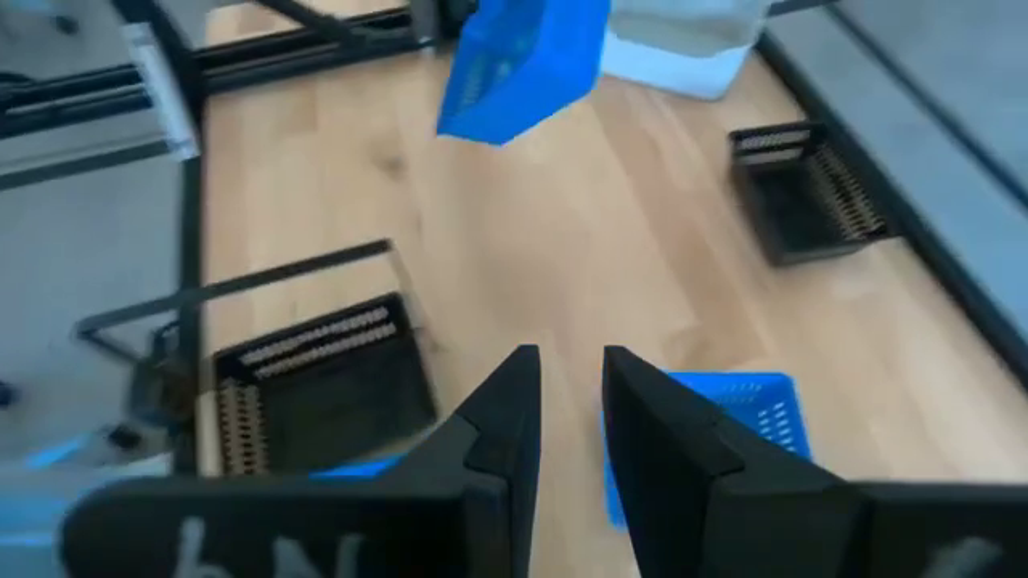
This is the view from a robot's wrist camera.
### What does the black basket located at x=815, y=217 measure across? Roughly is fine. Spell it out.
Twelve centimetres.

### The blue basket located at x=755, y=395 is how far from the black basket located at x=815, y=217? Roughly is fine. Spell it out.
Twenty-five centimetres.

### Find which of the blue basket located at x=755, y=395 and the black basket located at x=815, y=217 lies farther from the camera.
The black basket.

